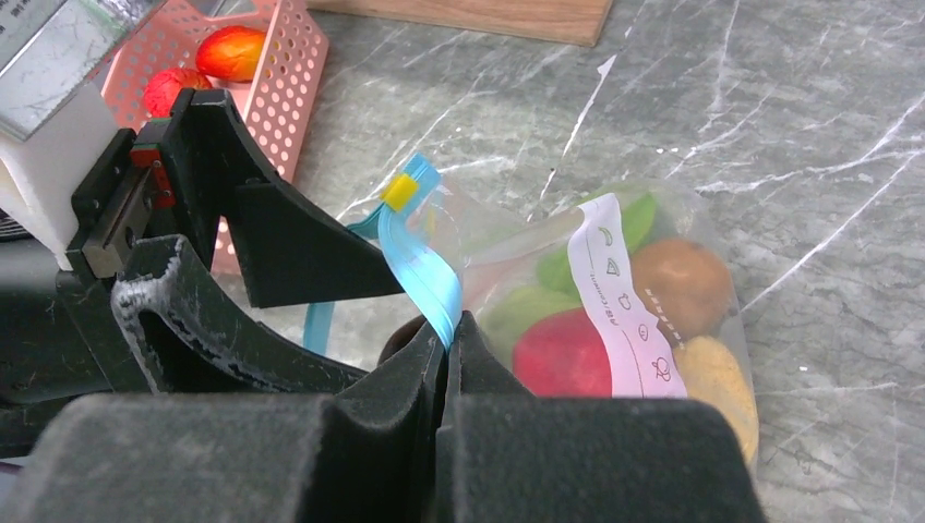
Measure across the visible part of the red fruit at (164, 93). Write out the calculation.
Real size ≈ 6.5 cm
Endpoints: (145, 106), (197, 72)
Size in the image = √((197 - 145)² + (106 - 72)²) = 62 px
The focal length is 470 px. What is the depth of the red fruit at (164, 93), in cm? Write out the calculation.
Depth = focal length × real size / size in the image = 470 × 6.5 / 62 = 49.3 cm
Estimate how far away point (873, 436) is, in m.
0.28
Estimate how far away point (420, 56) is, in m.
0.47
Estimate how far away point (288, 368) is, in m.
0.13
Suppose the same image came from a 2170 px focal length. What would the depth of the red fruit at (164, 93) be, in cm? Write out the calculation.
Depth = focal length × real size / size in the image = 2170 × 6.5 / 62 = 227.5 cm
